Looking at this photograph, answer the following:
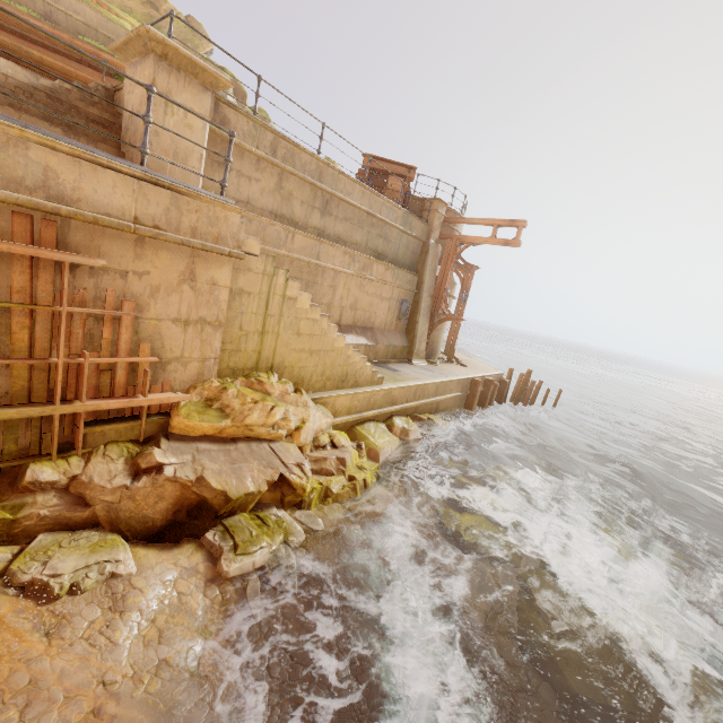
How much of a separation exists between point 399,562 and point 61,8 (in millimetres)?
19317

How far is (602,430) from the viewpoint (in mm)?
22094

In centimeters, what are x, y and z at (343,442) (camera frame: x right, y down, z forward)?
(-41, 191, 854)

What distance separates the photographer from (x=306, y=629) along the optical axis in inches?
183

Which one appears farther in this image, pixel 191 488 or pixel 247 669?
pixel 191 488

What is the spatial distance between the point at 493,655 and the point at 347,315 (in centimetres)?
984

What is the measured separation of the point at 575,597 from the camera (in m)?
6.46

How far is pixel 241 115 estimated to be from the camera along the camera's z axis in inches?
323

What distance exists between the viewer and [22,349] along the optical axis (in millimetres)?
4203

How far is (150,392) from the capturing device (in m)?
5.48

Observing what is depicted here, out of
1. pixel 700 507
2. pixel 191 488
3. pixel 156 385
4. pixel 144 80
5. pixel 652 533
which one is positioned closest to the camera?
pixel 191 488

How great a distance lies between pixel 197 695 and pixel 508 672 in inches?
153

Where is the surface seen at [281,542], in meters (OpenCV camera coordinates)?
(-1.23, 2.80, 5.58)

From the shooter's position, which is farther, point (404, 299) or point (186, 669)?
point (404, 299)

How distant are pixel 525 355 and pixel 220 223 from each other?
7510 centimetres

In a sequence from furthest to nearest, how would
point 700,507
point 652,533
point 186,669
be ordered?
point 700,507
point 652,533
point 186,669

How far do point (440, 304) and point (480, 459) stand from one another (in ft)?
22.7

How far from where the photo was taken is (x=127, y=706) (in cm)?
325

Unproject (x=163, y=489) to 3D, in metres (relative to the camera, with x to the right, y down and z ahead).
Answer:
(-2.74, 1.77, 4.99)

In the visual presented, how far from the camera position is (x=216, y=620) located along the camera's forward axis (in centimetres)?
430

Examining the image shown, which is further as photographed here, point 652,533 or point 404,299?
point 404,299

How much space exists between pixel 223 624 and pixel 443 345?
42509 millimetres

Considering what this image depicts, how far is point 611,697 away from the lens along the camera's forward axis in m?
4.79
